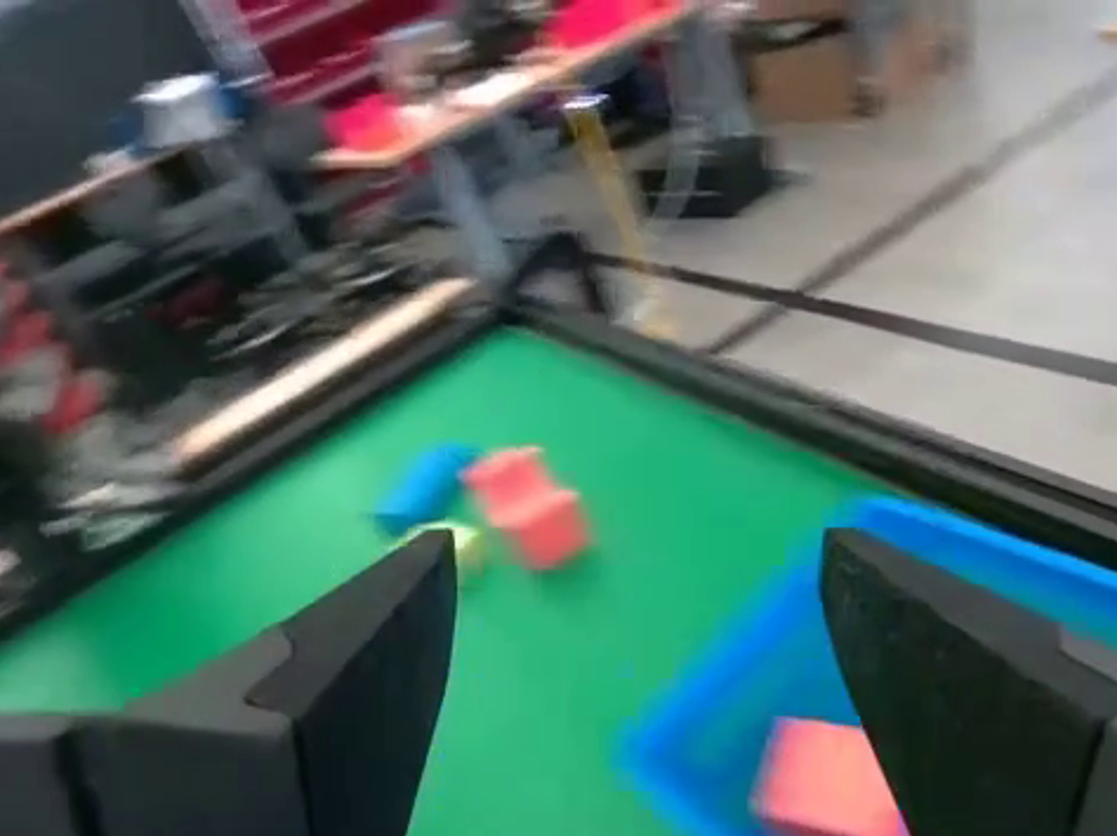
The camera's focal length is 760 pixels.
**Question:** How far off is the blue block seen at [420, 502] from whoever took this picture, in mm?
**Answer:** 404 millimetres

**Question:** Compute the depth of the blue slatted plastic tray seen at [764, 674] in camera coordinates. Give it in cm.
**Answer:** 20.9 centimetres

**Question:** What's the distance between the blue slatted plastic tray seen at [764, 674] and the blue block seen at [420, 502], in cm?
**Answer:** 23.7 centimetres

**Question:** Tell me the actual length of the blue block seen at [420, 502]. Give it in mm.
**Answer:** 64 millimetres

